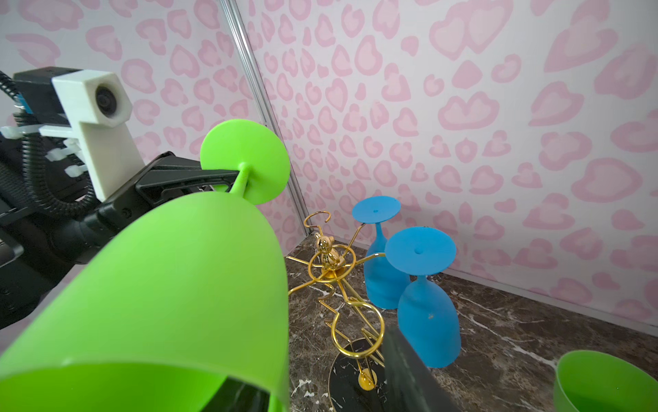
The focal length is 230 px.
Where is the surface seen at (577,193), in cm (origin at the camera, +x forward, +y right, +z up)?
(39.2, 42.9, 2.2)

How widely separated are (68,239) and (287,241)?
2.460 ft

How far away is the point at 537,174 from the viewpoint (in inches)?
16.38

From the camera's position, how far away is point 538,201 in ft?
1.423

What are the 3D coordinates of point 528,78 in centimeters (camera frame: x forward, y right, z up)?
(36.9, 32.4, 19.3)

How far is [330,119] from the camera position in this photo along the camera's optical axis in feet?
2.172

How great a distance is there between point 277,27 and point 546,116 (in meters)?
0.641

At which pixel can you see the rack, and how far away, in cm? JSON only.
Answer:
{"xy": [329, 258], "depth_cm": 29.9}

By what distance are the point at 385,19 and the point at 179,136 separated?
58.1 centimetres

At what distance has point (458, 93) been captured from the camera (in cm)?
43.9

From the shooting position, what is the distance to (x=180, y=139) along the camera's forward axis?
641 mm

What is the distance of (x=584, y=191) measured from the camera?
38.5 centimetres

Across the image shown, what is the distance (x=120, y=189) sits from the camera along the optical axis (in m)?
0.189

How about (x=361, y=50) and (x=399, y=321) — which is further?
(x=361, y=50)

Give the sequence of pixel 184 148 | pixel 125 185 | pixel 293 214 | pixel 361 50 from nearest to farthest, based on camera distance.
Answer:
pixel 125 185
pixel 361 50
pixel 184 148
pixel 293 214

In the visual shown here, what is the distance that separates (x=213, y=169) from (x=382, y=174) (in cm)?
50.8

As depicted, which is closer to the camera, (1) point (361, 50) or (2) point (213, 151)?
(2) point (213, 151)

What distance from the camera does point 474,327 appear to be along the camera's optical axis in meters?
0.474
